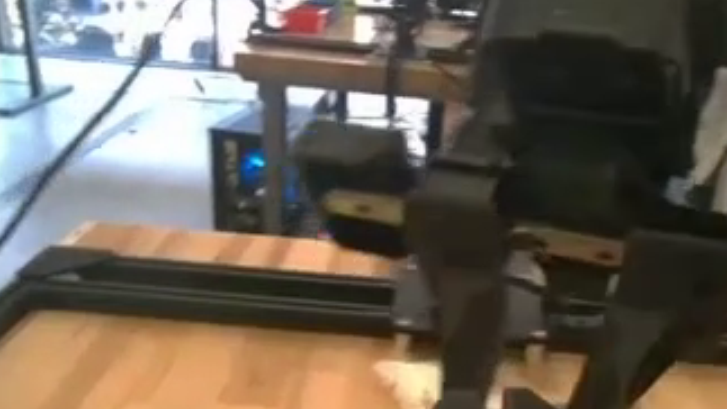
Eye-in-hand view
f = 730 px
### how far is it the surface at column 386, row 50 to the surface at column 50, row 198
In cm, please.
About 194.5 centimeters apart.

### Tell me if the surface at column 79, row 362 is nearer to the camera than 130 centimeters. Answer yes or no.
yes

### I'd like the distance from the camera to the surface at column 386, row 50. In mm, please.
The surface at column 386, row 50 sits about 1819 millimeters away.

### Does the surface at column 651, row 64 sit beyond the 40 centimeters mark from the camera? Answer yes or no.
no

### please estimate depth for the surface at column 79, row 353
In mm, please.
About 561 millimeters.

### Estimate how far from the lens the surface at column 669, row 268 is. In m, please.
It's roughly 0.189 meters from the lens.

